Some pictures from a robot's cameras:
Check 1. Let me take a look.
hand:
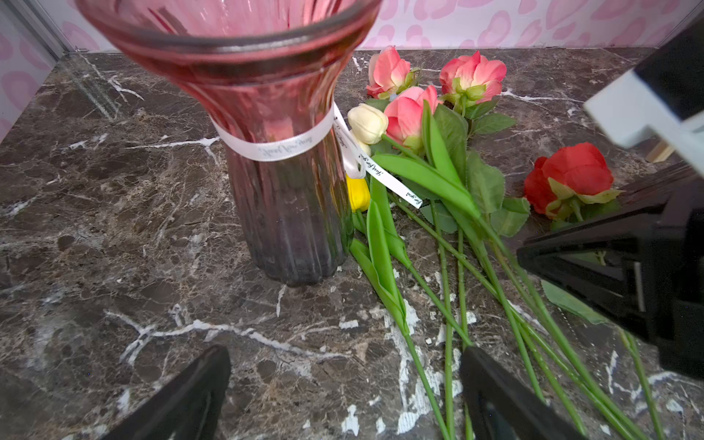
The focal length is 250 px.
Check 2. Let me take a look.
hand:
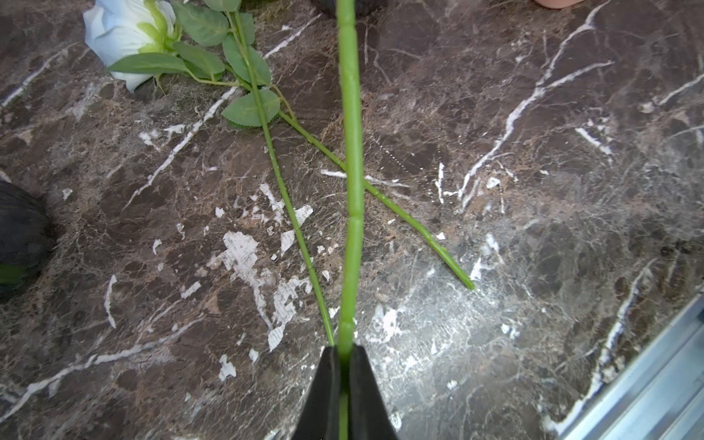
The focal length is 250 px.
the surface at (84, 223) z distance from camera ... 8.9 inches
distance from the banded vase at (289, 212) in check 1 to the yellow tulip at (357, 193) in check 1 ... 4.9 inches
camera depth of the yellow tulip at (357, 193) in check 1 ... 10.3 inches
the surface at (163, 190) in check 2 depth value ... 9.1 inches
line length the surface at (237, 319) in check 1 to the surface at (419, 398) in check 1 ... 6.9 inches
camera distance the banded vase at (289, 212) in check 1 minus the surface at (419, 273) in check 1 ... -4.3 inches
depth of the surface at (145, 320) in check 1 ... 9.0 inches
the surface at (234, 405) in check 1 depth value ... 7.9 inches
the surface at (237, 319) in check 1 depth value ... 9.1 inches
